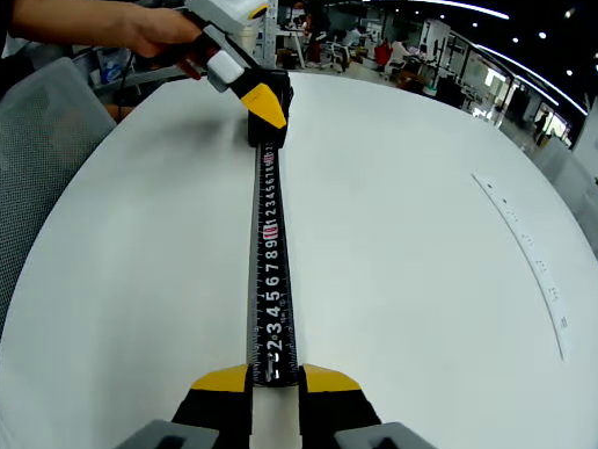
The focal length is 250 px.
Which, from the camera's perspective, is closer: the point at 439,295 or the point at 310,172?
the point at 439,295

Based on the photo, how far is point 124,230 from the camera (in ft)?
0.564

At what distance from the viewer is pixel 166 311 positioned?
13.2cm

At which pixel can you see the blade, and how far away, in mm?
(271,255), 158 mm

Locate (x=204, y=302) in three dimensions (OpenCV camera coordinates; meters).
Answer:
(-0.060, 0.049, 0.141)

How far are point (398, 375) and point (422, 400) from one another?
0.086ft

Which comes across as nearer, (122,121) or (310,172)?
(310,172)

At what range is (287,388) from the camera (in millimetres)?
109

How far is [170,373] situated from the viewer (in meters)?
0.107

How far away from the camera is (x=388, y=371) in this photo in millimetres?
123

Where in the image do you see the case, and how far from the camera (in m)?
(284,94), 0.238 m

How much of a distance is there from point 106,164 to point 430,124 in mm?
577

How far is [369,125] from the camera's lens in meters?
0.356

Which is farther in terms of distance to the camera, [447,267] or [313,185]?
[313,185]

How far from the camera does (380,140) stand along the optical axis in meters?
0.323

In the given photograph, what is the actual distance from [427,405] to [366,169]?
0.231 metres

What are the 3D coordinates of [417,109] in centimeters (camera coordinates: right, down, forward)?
(28.8, -28.2, 49.7)

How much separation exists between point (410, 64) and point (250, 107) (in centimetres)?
525.2

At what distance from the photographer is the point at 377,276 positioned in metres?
0.169
